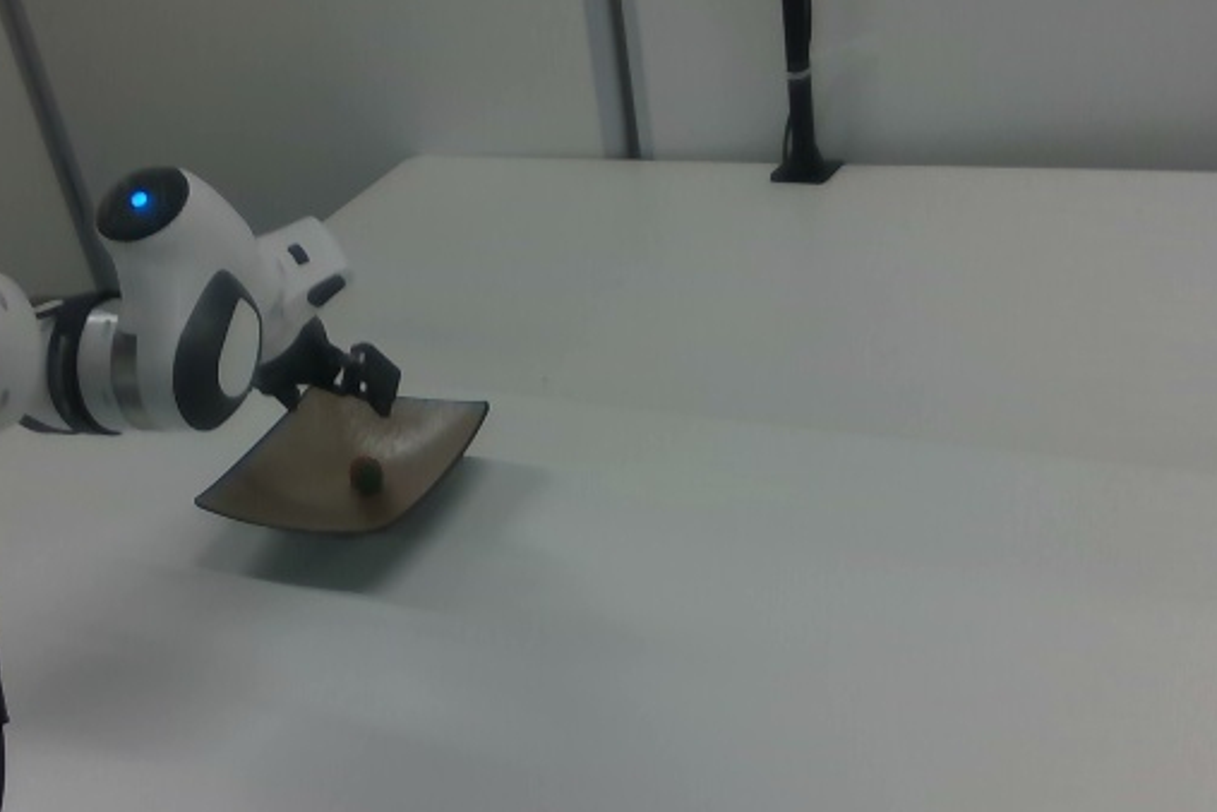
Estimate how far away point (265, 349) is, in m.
1.116
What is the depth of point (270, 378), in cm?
116.9
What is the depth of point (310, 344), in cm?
116.4
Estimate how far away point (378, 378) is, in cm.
120.5
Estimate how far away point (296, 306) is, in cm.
110.9
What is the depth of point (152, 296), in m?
0.985
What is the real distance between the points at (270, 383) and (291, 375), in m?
0.020
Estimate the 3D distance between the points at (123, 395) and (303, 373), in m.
0.205
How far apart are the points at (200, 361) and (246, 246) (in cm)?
10.8
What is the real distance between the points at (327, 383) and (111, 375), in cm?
25.3
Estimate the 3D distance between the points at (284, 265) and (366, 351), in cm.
11.3
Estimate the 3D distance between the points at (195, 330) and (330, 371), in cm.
22.0
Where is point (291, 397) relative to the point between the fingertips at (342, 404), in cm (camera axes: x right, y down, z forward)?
-4.6, -0.7, 0.4
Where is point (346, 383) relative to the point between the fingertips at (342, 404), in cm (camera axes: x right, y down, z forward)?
1.2, -1.5, -7.1
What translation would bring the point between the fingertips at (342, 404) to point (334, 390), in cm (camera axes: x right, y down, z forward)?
0.3, -0.9, -7.9
